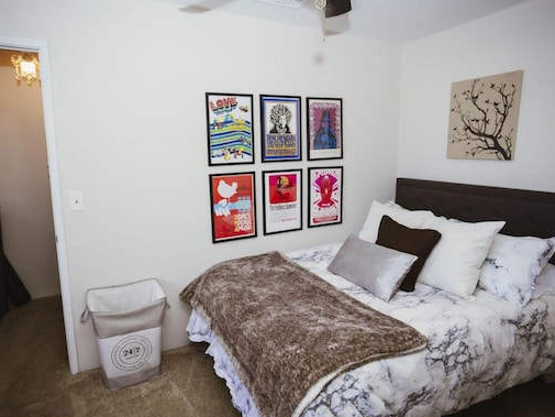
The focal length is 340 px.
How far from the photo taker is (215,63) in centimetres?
242

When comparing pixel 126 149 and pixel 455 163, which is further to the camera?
pixel 455 163

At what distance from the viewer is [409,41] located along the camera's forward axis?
123 inches

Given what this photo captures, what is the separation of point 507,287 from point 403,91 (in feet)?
6.54

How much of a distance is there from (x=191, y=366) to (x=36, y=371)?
1.05 m

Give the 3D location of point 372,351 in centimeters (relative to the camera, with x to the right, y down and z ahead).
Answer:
(41, 62, 149)

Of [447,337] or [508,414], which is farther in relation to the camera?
[508,414]

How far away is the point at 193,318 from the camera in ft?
8.04

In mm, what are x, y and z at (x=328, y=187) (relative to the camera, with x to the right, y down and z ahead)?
(448, -188, 3044)

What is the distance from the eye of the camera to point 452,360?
5.45 feet

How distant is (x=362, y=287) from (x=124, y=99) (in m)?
1.96

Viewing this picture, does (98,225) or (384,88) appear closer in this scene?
(98,225)

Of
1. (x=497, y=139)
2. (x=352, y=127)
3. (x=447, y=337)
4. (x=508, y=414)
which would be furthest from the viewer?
(x=352, y=127)

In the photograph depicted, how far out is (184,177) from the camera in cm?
243

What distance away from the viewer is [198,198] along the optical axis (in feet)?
8.19

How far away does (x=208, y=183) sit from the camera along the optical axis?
2.51 m

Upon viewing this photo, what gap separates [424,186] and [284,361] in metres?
2.17

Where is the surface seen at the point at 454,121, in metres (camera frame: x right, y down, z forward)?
(1.44, -0.71, 2.81)

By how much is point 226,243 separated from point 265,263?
360 mm

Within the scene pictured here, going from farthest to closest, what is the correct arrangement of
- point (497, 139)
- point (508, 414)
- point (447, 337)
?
1. point (497, 139)
2. point (508, 414)
3. point (447, 337)

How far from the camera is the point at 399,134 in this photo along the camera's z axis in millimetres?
3343

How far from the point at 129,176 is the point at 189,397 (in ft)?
4.82

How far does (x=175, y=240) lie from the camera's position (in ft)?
8.12
